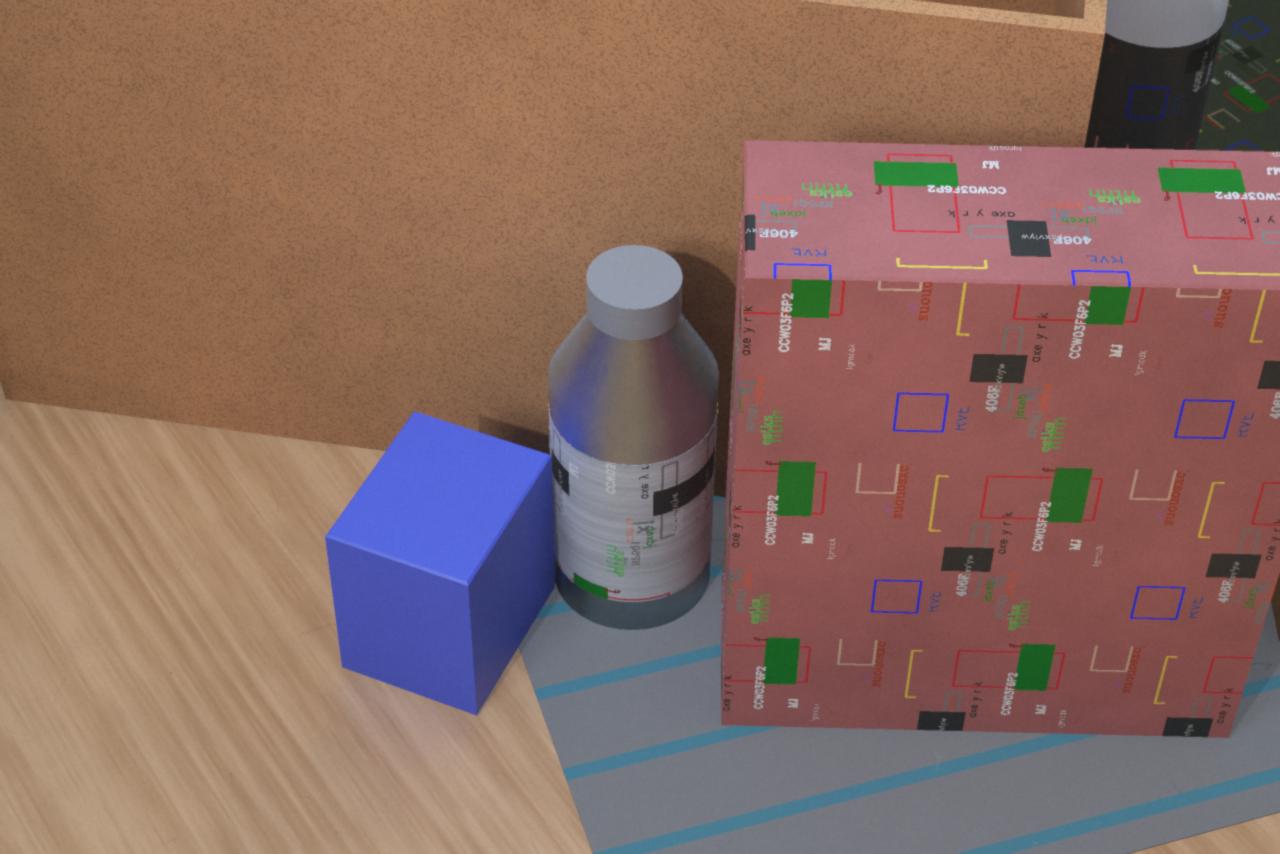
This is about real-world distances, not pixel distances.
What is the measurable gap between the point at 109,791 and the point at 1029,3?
0.498 metres

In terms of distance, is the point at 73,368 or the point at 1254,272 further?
the point at 73,368

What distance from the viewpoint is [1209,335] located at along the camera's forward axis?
2.142 feet

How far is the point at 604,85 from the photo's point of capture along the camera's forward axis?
28.92 inches

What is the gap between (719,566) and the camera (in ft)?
2.737

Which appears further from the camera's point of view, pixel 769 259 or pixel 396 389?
pixel 396 389

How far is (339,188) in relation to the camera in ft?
2.574

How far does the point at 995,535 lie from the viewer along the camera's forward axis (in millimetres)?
714

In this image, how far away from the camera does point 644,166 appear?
75.5cm

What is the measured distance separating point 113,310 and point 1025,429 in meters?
0.345

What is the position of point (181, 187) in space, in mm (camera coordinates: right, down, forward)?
(-155, -81, 797)

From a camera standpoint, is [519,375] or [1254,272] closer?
[1254,272]

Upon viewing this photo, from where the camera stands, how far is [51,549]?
0.838 metres

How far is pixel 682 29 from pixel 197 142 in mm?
175

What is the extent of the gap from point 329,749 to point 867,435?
8.62 inches

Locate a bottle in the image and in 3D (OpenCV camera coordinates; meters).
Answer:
(633, 447), at (-0.002, 0.007, 0.749)

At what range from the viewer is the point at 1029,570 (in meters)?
0.725

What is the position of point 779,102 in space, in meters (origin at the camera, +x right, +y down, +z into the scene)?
(0.043, -0.100, 0.727)
